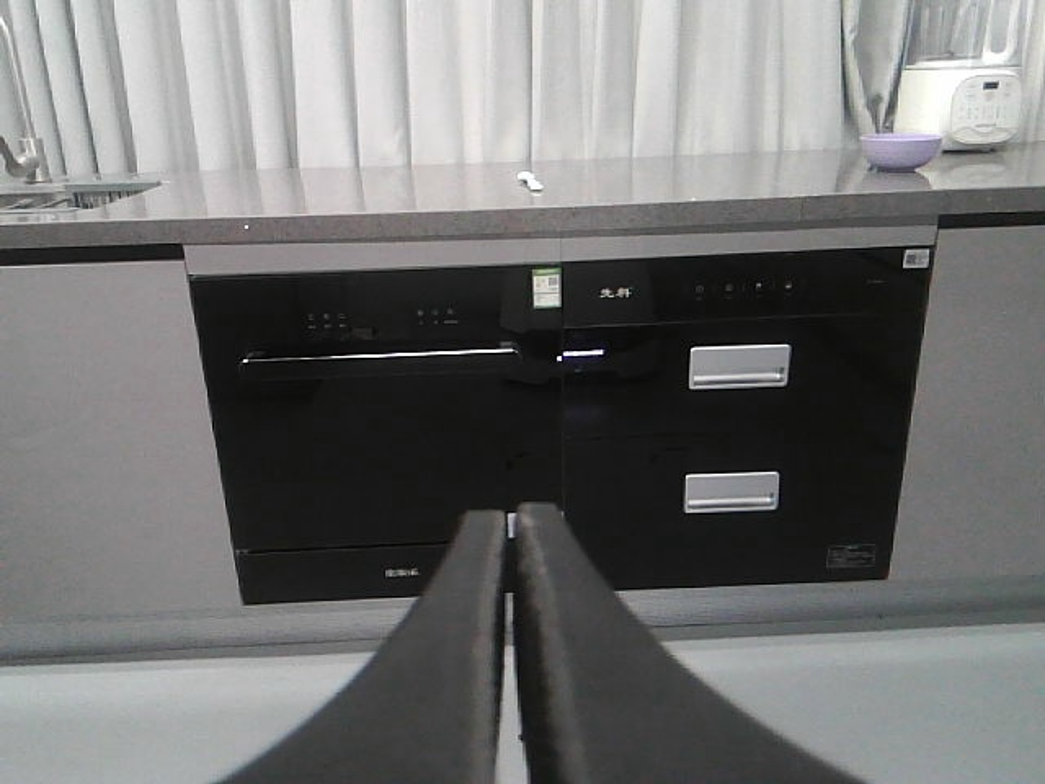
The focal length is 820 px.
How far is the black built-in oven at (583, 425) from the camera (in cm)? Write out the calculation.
Actual size ~ 116.5 cm
Edges: (215, 440), (908, 412)
Size in pixels = sqrt((908 - 215)**2 + (440 - 412)**2) = 694 px
Depth = focal length * actual size / size in pixels = 820 * 116.5 / 694 = 137.7 cm
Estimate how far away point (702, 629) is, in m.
1.55
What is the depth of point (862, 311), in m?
1.33
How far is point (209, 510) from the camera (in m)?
1.42
